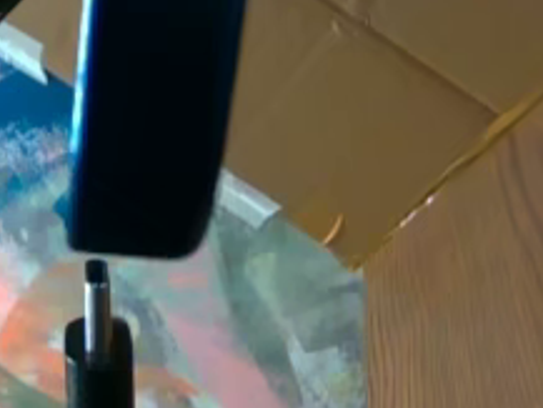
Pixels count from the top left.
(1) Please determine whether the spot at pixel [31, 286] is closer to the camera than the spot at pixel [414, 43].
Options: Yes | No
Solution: No
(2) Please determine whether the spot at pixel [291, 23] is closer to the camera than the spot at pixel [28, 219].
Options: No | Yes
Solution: Yes
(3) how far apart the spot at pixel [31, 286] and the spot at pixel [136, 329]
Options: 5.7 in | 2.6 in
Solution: 5.7 in
